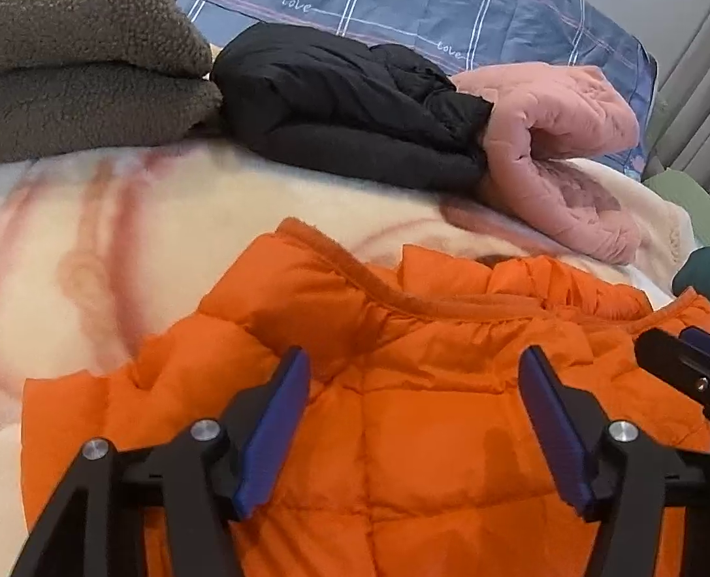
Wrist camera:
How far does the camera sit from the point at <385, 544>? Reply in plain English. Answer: The distance between the lens and the point at <385, 544> is 3.8 inches.
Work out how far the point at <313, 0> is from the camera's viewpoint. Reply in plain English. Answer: The depth of the point at <313, 0> is 27.6 inches.
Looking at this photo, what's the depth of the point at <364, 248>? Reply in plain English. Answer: The camera is separated from the point at <364, 248> by 9.5 inches.
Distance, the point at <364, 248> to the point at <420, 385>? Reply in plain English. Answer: The Euclidean distance from the point at <364, 248> to the point at <420, 385> measures 4.9 inches.
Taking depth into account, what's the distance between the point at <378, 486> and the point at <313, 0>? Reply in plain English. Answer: The Euclidean distance from the point at <378, 486> to the point at <313, 0> measures 35.8 inches.
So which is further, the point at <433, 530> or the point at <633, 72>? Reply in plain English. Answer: Measured from the camera, the farther of the point at <433, 530> and the point at <633, 72> is the point at <633, 72>.
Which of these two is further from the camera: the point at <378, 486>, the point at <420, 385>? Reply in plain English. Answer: Of the point at <378, 486> and the point at <420, 385>, the camera is farther from the point at <420, 385>.
